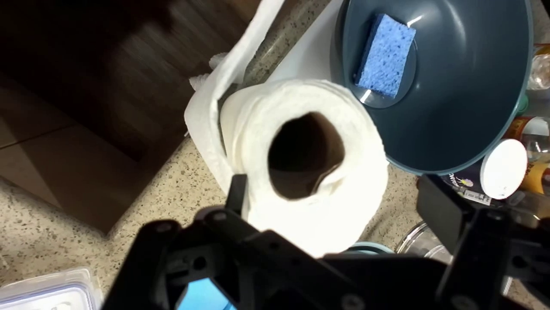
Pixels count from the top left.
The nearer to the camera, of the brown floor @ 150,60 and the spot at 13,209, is the spot at 13,209.
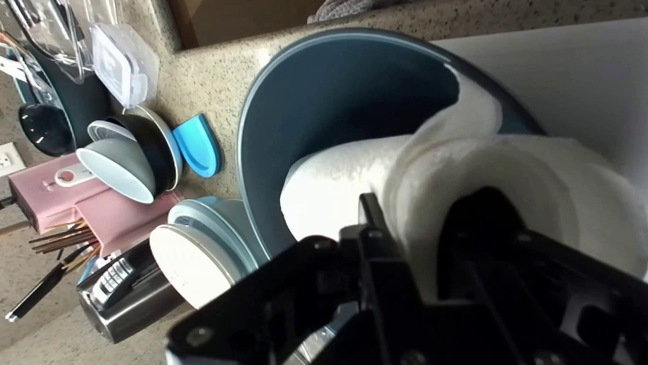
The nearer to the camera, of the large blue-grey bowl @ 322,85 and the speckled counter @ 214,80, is the large blue-grey bowl.
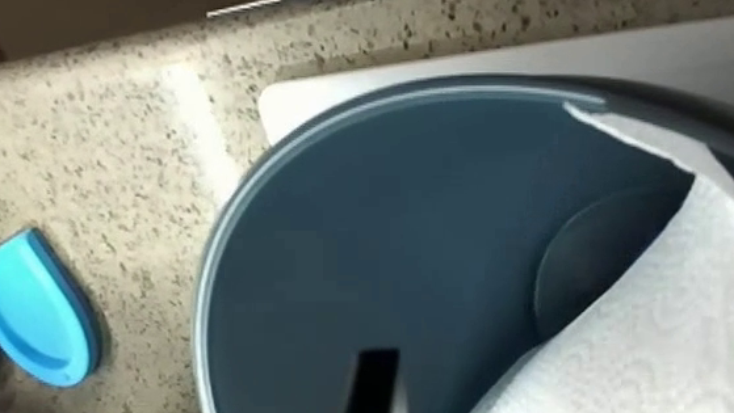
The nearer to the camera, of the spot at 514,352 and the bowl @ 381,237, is the bowl @ 381,237.
